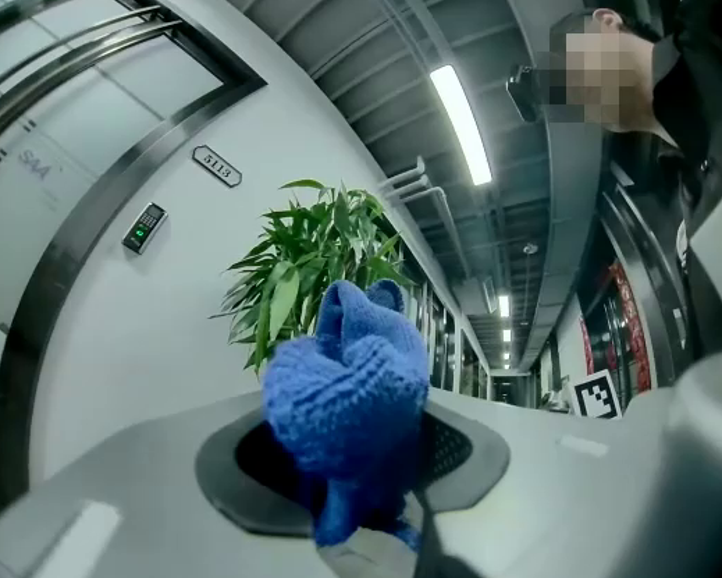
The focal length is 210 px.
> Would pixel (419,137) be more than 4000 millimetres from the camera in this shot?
No.
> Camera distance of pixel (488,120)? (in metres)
1.500 metres.
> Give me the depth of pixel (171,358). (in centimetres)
55.6 centimetres.
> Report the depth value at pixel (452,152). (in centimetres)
189.5 centimetres.
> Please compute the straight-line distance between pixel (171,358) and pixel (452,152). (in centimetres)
271.1 centimetres.
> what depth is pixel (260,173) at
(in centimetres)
95.0 centimetres.
